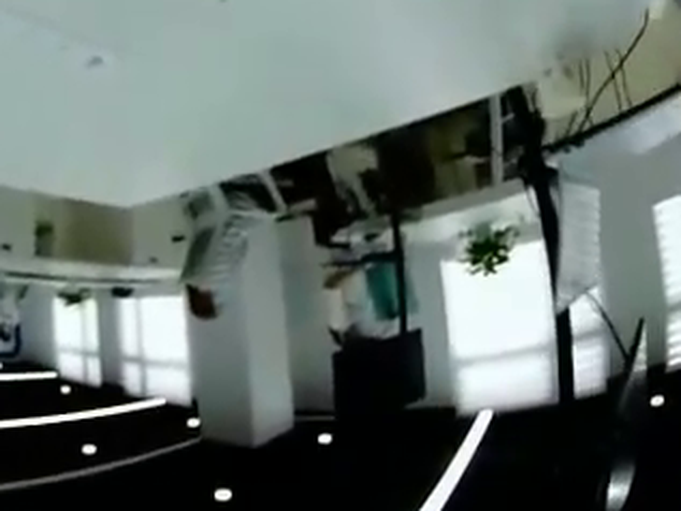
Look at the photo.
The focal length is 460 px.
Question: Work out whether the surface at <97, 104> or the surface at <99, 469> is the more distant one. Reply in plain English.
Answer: Of the two, the surface at <97, 104> and the surface at <99, 469>, the farther is the surface at <99, 469>.

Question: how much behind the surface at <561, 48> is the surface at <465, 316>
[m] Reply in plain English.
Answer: The extra depth of the surface at <465, 316> over the surface at <561, 48> is 4.26 m.

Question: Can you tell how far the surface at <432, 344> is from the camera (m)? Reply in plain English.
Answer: Relative to the camera, the surface at <432, 344> sits at a depth of 4.94 m.

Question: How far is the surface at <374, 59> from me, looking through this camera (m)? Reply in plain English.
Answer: The z-distance from the camera to the surface at <374, 59> is 0.50 m.

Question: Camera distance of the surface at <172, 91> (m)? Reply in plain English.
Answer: The z-distance from the camera to the surface at <172, 91> is 0.49 m.

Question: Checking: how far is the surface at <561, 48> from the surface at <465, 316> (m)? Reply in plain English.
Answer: The surface at <561, 48> and the surface at <465, 316> sit about 4.48 m from each other.

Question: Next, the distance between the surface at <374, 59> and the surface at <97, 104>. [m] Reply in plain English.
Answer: The actual distance between the surface at <374, 59> and the surface at <97, 104> is close to 0.35 m.

